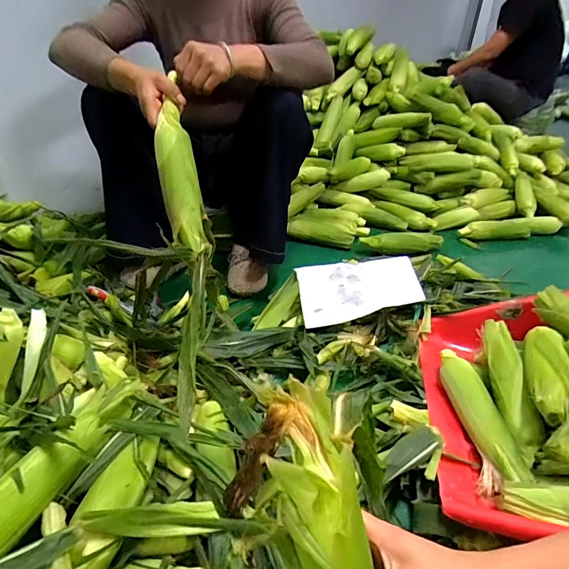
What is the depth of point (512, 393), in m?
0.611
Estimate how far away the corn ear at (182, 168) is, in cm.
64.1
